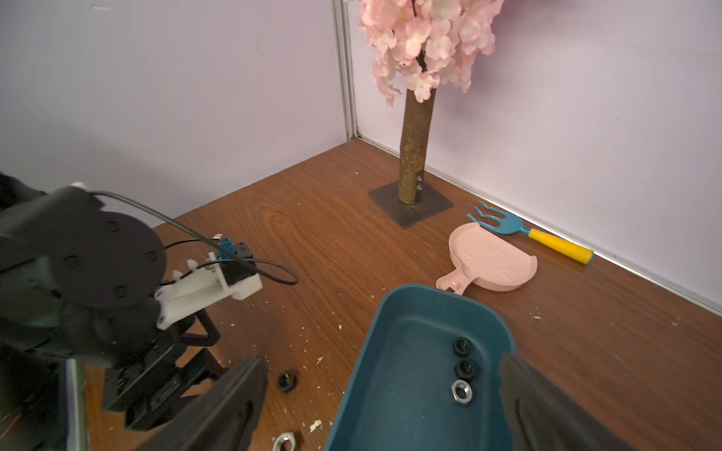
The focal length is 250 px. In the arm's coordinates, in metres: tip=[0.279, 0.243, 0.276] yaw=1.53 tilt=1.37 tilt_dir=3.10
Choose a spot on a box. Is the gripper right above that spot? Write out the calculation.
Box: at (391, 304)
Spot straight below the gripper: below the picture
Offset right in the picture ≈ 0.012 m
Offset up in the picture ≈ 0.173 m
Picture right, in the arm's axes = (cos(yaw), sin(yaw)) = (cos(1.53), sin(1.53)) = (0.041, 0.999)
Picture up, in the arm's axes = (-sin(yaw), cos(yaw)) = (-0.999, 0.041)
Move = offset right × picture right + offset up × picture up = 0.012 × (0.041, 0.999) + 0.173 × (-0.999, 0.041) = (-0.172, 0.019) m
New position = tip + move = (0.279, 0.243) + (-0.172, 0.019) = (0.107, 0.262) m
Length of the move = √((-0.172)² + 0.019²) = 0.173 m
Lined up (within 0.02 m)? 0.173 ≥ 0.02, so no
